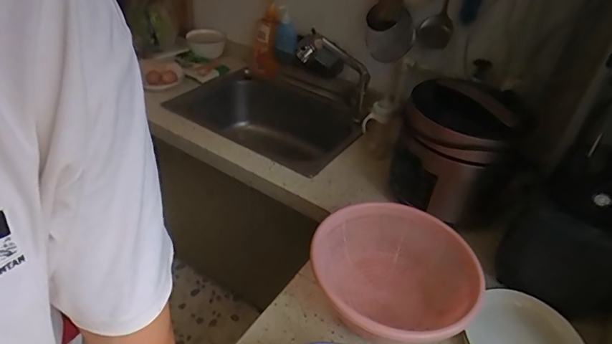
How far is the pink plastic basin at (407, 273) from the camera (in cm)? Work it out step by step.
Edges: (313, 272), (483, 272)
Actual size ≈ 30.8 cm
Apparent size = 483 - 313 = 170 px
Focal length ≈ 410 px
Distance from the camera = focal length * actual size / apparent size = 410 * 30.8 / 170 = 74.3 cm
